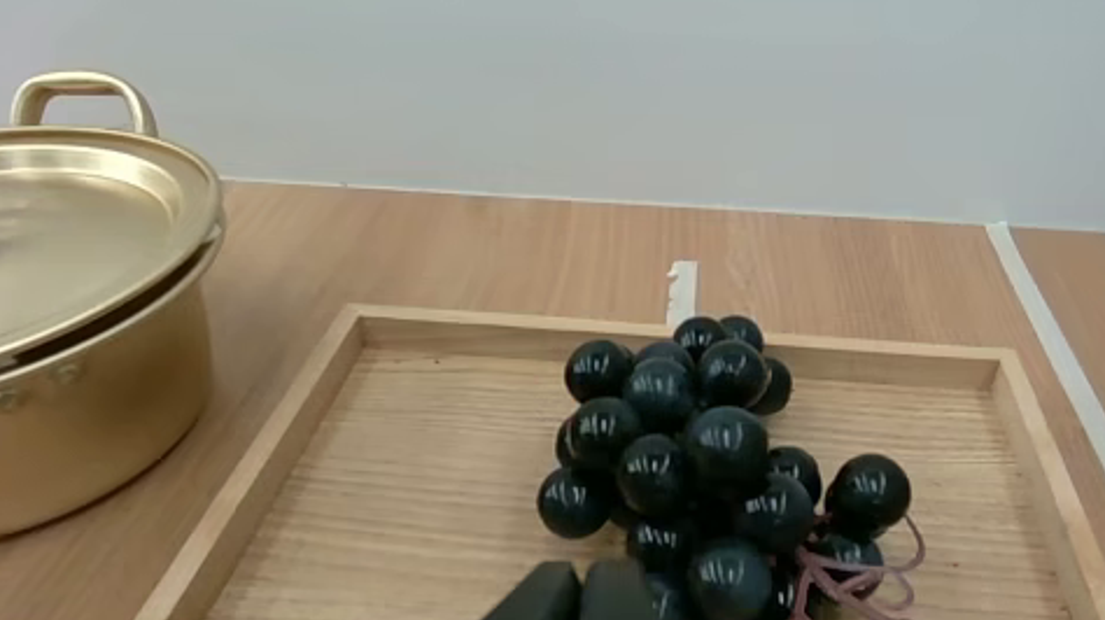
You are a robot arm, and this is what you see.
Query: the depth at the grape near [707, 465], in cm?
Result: 22.6
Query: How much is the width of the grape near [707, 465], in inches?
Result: 0.8
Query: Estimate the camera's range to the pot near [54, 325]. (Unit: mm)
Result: 243
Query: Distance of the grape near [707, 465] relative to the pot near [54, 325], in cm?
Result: 18.1
